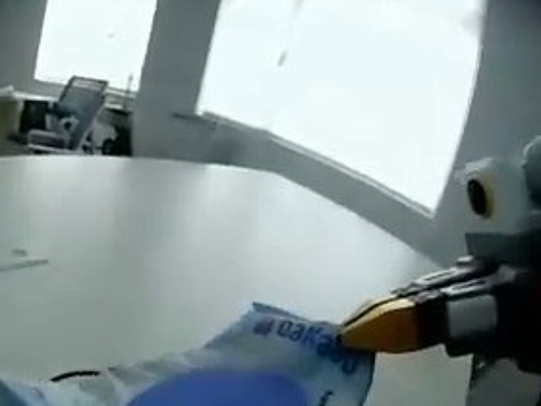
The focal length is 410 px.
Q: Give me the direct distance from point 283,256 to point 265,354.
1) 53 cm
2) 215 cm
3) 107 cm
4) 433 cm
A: 1
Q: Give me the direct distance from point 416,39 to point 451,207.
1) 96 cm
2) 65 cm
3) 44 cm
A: 1
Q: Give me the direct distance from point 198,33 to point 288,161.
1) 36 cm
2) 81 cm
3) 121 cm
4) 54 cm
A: 3
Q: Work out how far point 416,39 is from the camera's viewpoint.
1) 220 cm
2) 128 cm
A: 1
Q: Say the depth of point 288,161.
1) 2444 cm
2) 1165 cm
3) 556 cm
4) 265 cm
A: 4
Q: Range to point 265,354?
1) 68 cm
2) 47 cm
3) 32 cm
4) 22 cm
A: 4
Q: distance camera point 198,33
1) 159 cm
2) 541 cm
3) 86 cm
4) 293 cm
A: 4
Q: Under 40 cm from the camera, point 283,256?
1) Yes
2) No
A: 2
